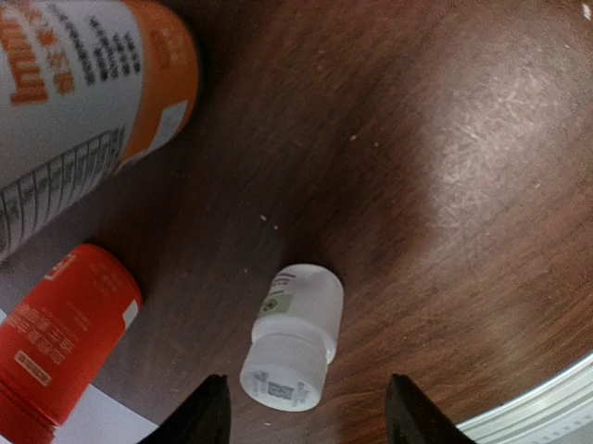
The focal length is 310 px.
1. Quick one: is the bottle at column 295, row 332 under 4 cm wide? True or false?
True.
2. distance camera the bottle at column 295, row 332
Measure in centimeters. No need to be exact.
9
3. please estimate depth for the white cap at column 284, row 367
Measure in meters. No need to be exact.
0.08
